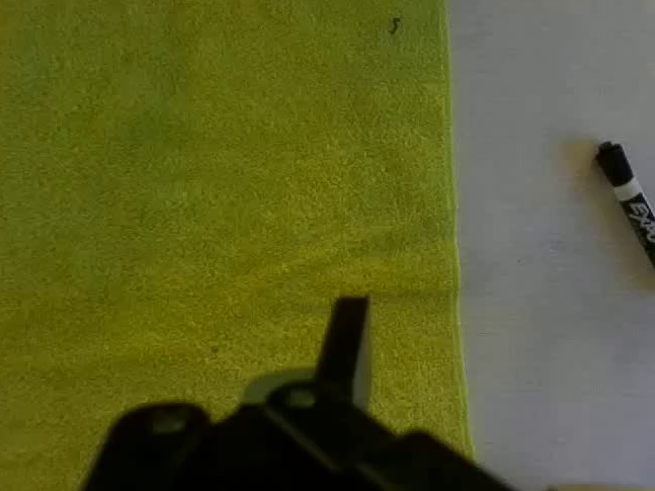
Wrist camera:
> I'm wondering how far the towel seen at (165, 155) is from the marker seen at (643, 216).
0.304 meters
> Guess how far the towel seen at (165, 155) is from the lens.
0.439 meters
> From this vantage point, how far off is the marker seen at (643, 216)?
0.471 meters
